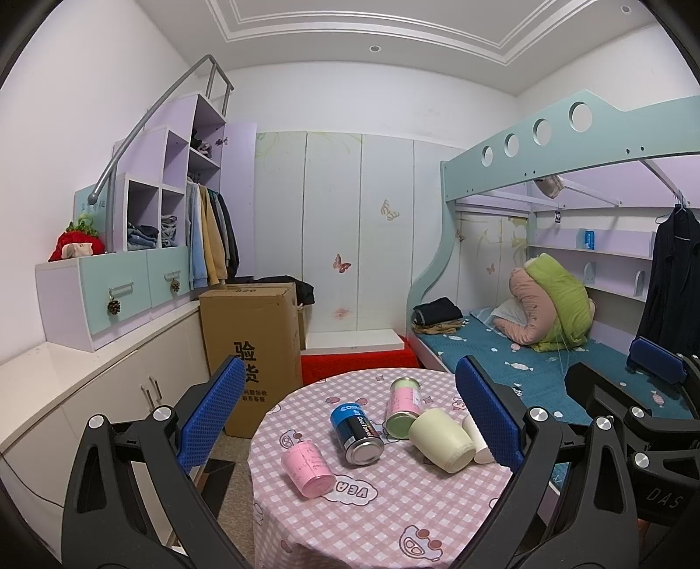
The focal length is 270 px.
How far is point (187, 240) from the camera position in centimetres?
120.0

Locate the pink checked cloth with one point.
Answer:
(393, 517)

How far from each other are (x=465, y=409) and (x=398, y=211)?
1.577 metres

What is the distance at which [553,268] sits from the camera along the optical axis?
4.553 ft

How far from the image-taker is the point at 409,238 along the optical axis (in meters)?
1.904

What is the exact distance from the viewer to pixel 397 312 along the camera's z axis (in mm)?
1976

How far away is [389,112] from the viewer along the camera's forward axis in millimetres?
1779

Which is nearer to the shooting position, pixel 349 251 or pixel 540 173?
pixel 540 173

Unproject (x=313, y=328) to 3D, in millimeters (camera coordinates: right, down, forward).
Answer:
(-273, 343, 1916)

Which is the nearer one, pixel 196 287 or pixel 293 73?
pixel 196 287

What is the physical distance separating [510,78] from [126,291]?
301.5 cm

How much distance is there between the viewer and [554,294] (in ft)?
4.254

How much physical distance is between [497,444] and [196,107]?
186.6cm

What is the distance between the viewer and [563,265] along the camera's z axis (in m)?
1.545

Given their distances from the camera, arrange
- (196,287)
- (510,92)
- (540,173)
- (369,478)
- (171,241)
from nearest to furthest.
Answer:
1. (369,478)
2. (540,173)
3. (171,241)
4. (196,287)
5. (510,92)

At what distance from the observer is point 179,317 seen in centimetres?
96.1

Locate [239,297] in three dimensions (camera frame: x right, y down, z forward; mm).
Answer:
(-490, 72, 1120)

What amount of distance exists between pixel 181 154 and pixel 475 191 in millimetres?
1684
